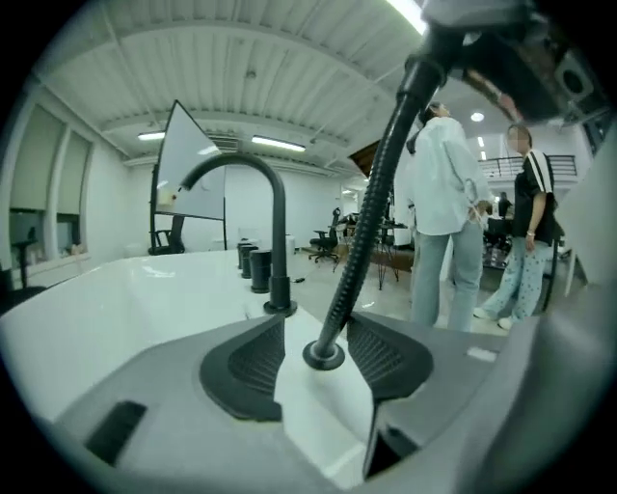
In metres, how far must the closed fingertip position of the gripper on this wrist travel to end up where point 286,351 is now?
0.078

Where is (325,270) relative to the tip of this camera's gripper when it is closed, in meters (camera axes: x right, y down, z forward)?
(0.212, 0.383, 2.270)

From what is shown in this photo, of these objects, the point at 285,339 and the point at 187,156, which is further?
the point at 187,156

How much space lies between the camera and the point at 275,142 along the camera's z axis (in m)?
2.589

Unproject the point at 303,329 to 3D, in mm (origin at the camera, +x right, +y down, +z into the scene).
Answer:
(-12, 111, 174)

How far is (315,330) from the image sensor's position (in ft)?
0.565

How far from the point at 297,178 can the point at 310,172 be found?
20.72 inches

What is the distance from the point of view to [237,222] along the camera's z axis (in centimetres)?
348.6

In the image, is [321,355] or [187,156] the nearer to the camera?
[321,355]

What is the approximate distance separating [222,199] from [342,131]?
2.860 metres

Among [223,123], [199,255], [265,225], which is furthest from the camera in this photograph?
[265,225]

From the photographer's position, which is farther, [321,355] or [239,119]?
[239,119]

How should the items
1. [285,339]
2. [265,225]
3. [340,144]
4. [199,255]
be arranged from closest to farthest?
[285,339]
[199,255]
[340,144]
[265,225]

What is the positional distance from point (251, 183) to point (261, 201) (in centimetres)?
54.7

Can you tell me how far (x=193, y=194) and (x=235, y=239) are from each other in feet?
8.567

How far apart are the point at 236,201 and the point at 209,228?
95.8 cm

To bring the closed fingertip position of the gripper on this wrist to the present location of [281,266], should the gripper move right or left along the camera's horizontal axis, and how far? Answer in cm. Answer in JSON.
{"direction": "left", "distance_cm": 5.7}

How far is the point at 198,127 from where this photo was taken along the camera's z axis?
0.938m

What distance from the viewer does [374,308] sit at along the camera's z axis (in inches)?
48.19

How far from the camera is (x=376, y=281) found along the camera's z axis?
1.893m

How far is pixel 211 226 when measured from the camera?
3057 mm

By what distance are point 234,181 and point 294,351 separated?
163.11 inches

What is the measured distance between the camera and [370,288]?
1673 mm

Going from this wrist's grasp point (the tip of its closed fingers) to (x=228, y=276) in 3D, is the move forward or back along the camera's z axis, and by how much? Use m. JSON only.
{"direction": "forward", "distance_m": 0.272}

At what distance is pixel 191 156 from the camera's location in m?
0.944

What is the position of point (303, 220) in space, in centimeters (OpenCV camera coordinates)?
(-26.8, -72.0, 433.1)

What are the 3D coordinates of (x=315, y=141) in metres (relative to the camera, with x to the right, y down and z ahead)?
(0.076, -2.178, 2.703)
